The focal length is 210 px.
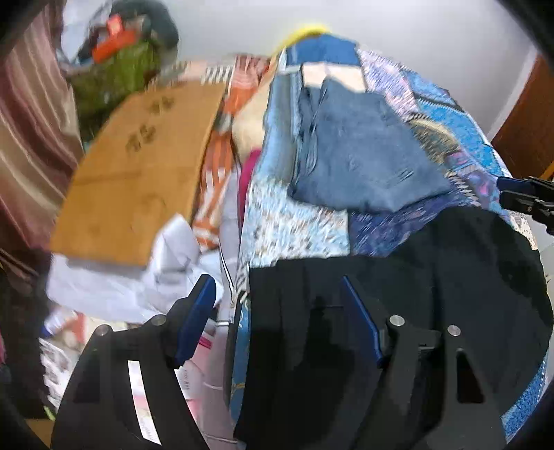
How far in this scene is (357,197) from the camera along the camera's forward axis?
256 millimetres

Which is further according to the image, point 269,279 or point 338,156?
point 338,156

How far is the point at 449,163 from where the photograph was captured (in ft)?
0.90

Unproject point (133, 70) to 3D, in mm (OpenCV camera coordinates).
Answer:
(-774, -821, 707)

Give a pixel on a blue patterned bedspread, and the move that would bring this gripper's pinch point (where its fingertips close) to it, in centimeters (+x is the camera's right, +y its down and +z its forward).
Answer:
(291, 221), offset (1.3, -3.7, 8.9)

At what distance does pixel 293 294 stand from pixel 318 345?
45 millimetres

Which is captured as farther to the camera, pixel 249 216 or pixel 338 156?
pixel 338 156

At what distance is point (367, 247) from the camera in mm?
224

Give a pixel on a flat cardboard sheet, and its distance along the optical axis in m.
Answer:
(138, 166), 0.325 m

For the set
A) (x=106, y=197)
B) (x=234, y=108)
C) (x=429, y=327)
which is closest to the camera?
(x=429, y=327)

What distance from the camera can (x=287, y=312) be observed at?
151mm

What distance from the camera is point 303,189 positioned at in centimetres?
23.9

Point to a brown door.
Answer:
(529, 114)

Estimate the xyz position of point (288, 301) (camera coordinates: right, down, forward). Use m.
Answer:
(0.008, 0.059, 0.155)

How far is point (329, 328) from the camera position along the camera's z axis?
0.14m

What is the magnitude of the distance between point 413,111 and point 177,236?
0.54 meters

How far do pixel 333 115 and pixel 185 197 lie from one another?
29.6 cm

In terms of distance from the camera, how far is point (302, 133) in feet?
1.16

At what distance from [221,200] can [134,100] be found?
477mm

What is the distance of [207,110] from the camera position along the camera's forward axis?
1.354 ft
